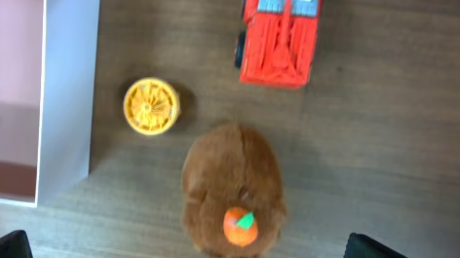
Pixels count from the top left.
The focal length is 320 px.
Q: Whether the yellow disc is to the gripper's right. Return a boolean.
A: False
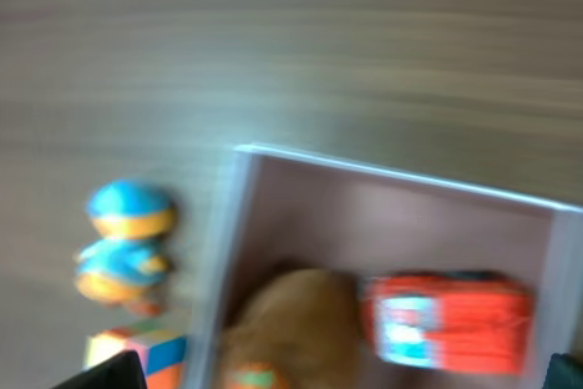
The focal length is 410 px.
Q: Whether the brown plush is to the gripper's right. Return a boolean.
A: False
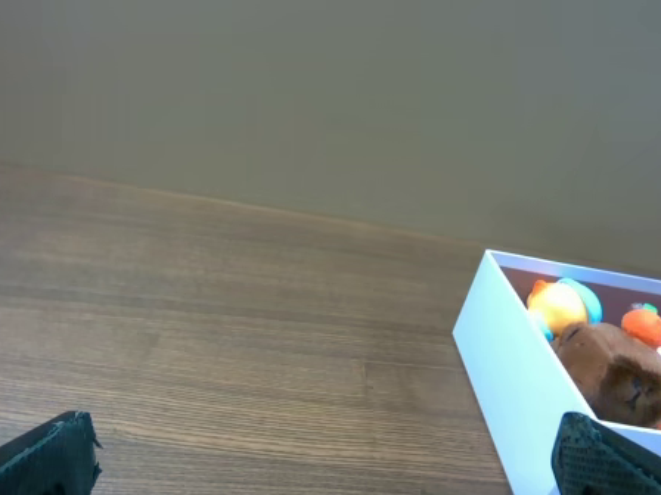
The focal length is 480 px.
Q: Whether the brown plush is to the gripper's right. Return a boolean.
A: True
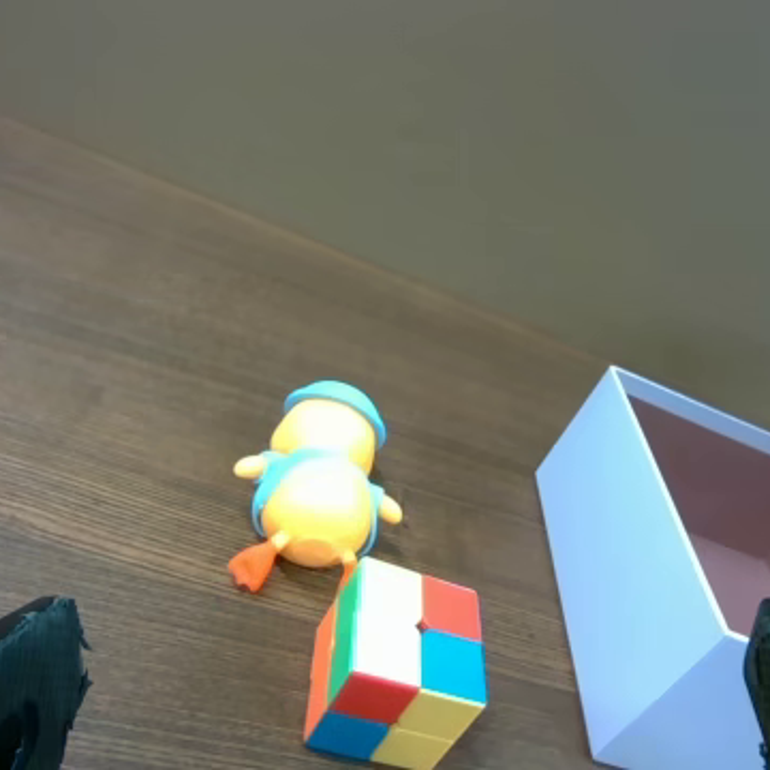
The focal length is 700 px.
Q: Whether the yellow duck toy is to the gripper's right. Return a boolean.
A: False
